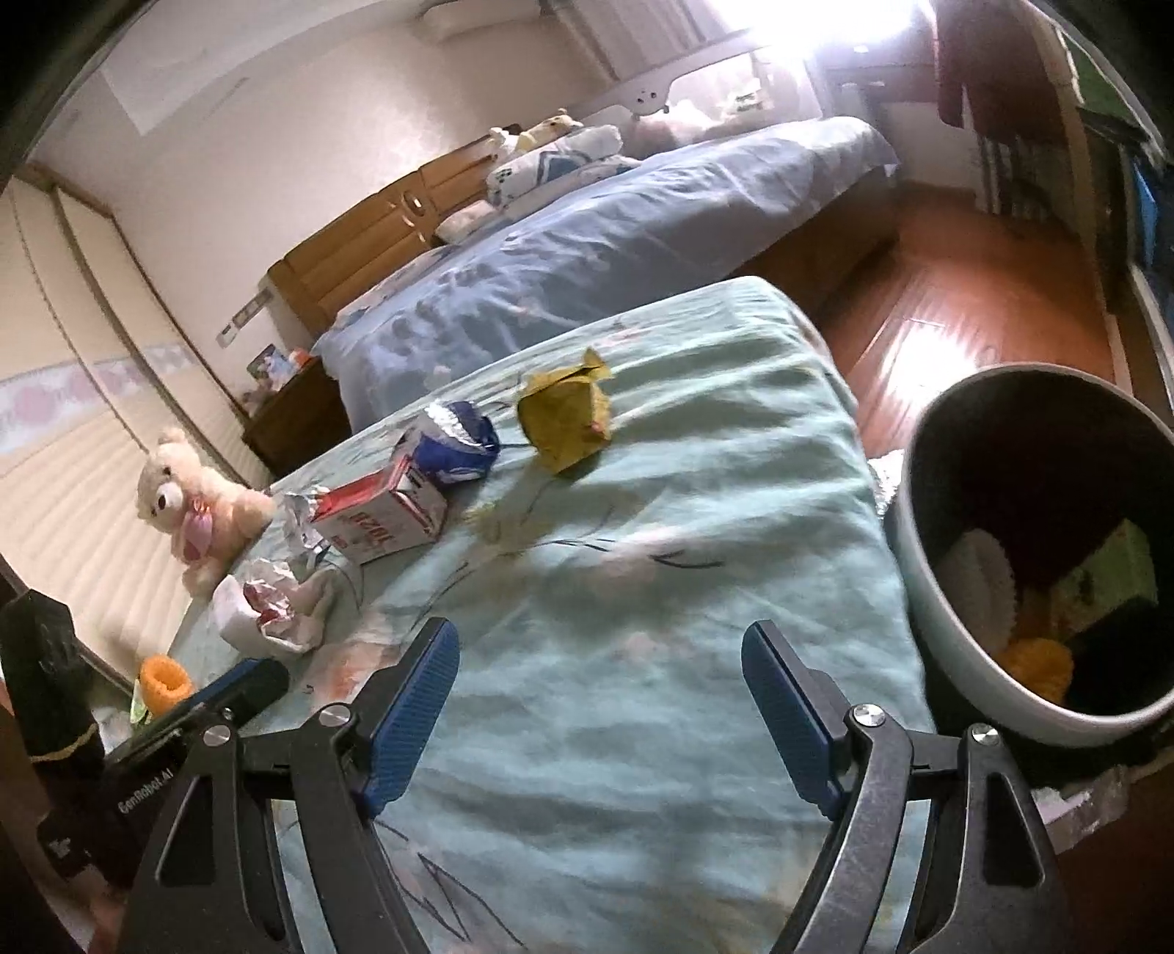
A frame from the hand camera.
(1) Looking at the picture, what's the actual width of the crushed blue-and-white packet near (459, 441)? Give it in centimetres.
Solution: 5.5 cm
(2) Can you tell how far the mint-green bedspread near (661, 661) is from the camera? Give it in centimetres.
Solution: 14.8 cm
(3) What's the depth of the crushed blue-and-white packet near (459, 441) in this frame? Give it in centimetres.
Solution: 26.0 cm
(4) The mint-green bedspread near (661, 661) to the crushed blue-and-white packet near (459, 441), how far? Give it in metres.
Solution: 0.178 m
